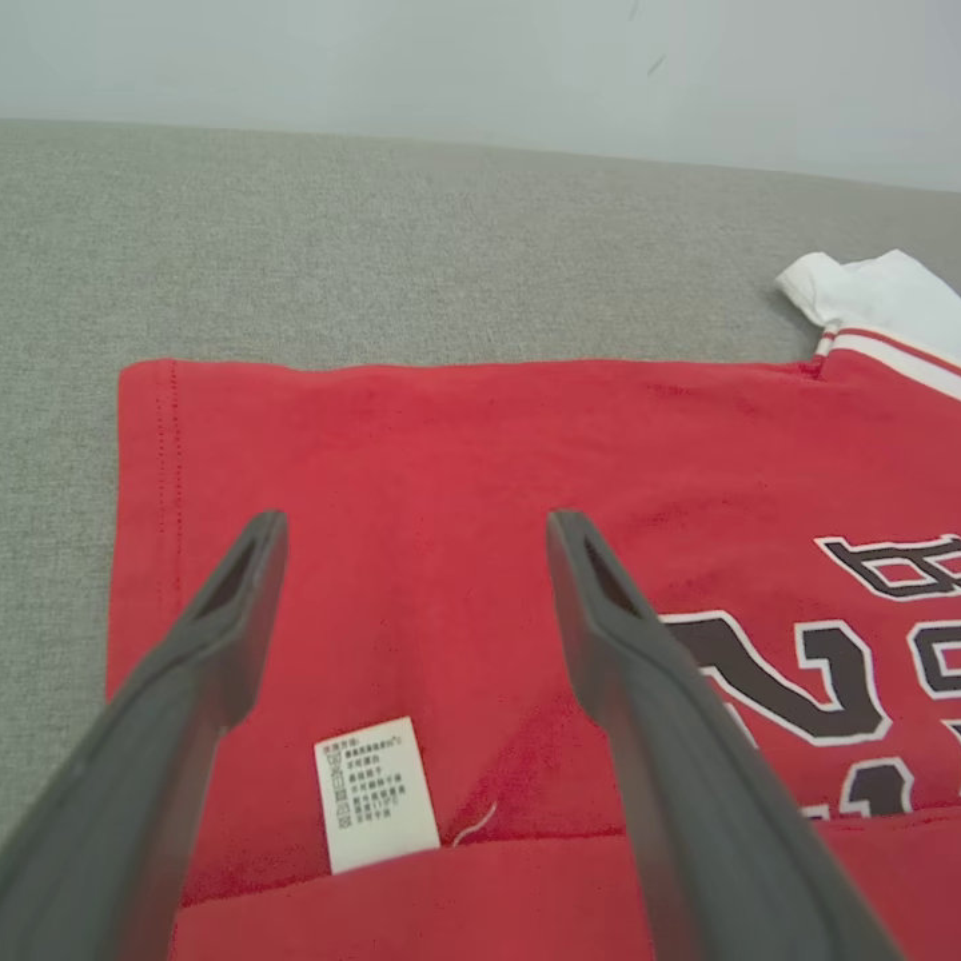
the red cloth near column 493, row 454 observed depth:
21.8 centimetres
